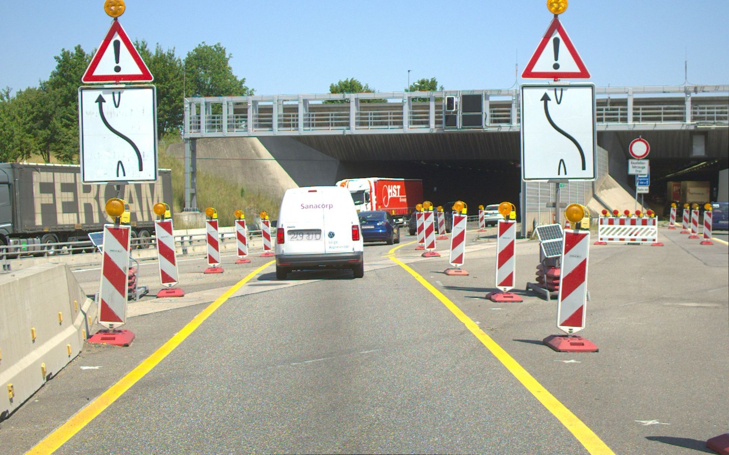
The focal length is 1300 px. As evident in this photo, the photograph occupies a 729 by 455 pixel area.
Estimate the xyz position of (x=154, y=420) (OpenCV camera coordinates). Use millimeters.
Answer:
(-1499, 1419, 9392)

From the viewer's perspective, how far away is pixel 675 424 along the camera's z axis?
30.8 feet

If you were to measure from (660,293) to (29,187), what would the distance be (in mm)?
35886

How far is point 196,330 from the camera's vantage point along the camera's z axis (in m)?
15.6

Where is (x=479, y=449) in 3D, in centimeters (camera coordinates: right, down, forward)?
(75, 145, 836)

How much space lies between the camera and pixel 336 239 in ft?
80.9

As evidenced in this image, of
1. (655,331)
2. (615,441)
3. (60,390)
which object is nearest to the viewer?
(615,441)

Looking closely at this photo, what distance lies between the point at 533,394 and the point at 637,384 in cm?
122

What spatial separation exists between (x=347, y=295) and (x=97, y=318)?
7456 mm

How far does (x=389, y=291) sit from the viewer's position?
2253cm

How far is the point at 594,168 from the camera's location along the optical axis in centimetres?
2146

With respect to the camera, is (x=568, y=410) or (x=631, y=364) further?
(x=631, y=364)

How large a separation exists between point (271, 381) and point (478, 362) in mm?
2444

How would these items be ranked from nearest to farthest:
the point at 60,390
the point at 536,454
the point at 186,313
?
the point at 536,454 < the point at 60,390 < the point at 186,313

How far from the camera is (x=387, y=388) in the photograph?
435 inches

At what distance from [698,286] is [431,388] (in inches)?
584

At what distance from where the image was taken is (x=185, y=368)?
12196 mm

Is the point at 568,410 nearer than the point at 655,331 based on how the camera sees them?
Yes

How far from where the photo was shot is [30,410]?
953cm

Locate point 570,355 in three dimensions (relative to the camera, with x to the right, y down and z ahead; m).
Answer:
(2.18, 1.38, 13.60)

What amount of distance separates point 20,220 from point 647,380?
43313mm

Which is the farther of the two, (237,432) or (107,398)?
(107,398)

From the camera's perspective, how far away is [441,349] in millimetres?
13999
